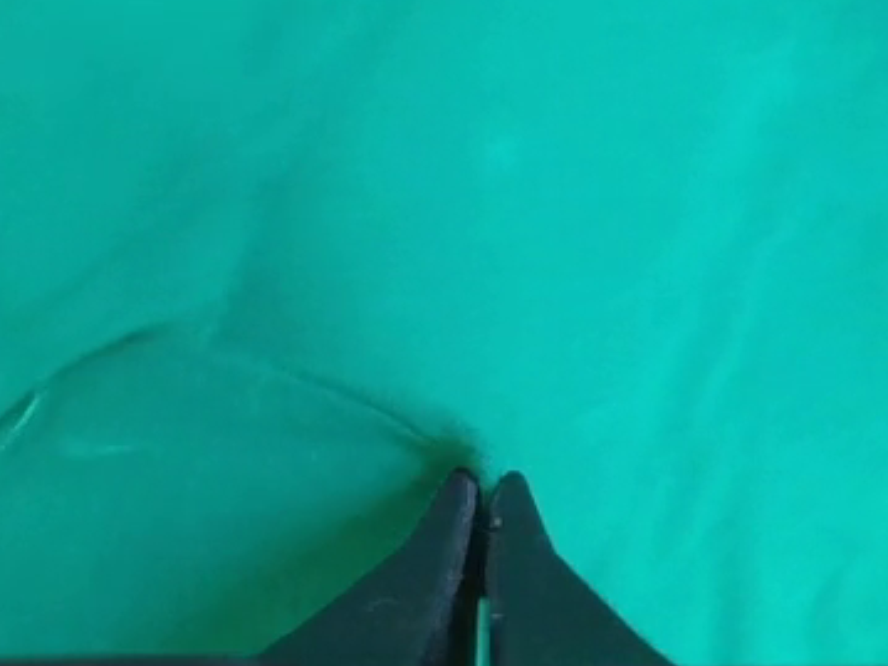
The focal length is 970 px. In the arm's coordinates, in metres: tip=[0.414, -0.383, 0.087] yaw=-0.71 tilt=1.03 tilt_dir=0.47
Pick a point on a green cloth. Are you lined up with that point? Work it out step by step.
Green cloth: at (241, 147)
Going straight down, the gripper lands at: (328, 455)
Error right in the image ≈ -0.020 m
Error up in the image ≈ 0.063 m
Image right, in the arm's axes = (cos(yaw), sin(yaw)) = (cos(-0.71), sin(-0.71)) = (0.758, -0.652)
Image up, in the arm's axes = (-sin(yaw), cos(yaw)) = (0.652, 0.758)
Move = error right * image right + error up * image up = -0.020 * (0.758, -0.652) + 0.063 * (0.652, 0.758) = (0.026, 0.061) m
Goal = tip + move = (0.414, -0.383) + (0.026, 0.061) = (0.440, -0.322) m
Distance to move = sqrt(0.026^2 + 0.061^2) = 0.066 m
Lined up (within 0.02 m)? 0.066 >= 0.02, so no
